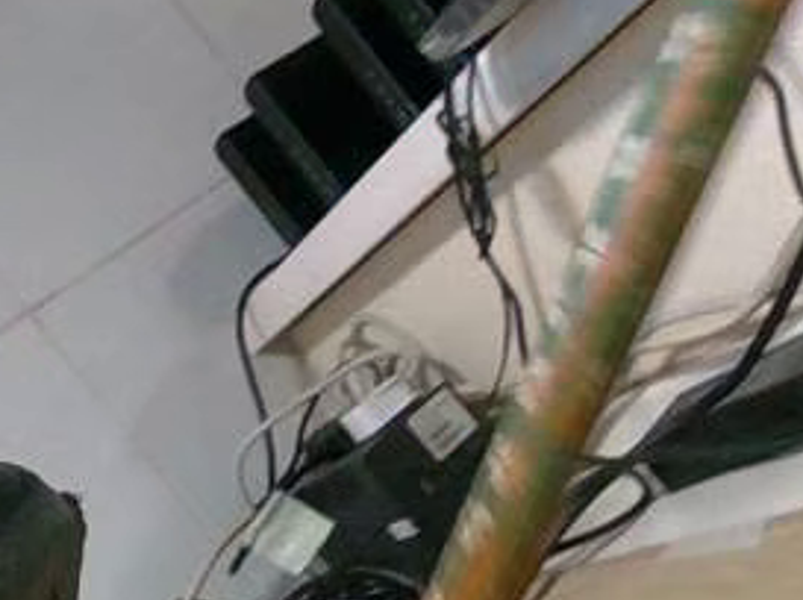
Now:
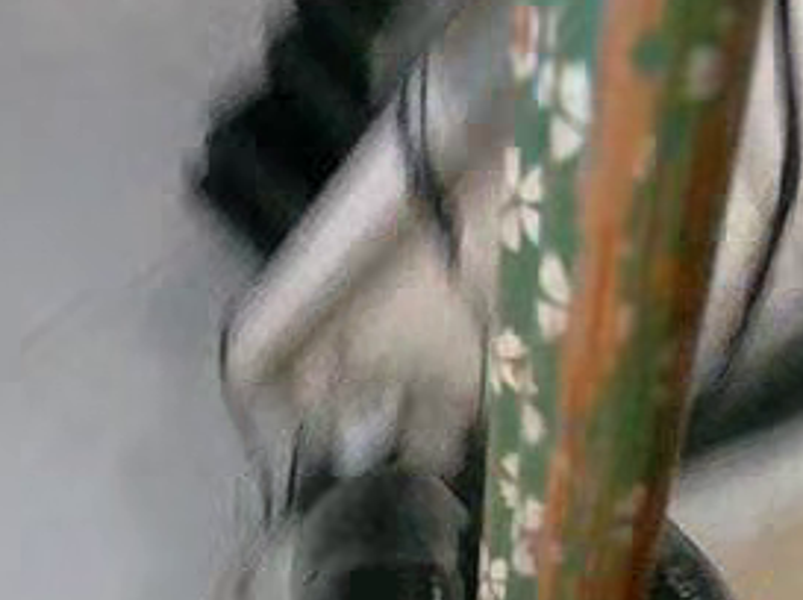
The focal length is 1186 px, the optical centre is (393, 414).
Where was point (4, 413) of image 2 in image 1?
[19, 358]
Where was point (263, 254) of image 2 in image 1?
[292, 225]
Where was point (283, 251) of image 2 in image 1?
[313, 224]
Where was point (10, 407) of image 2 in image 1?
[25, 353]
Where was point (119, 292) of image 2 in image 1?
[144, 250]
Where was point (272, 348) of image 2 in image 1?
[291, 320]
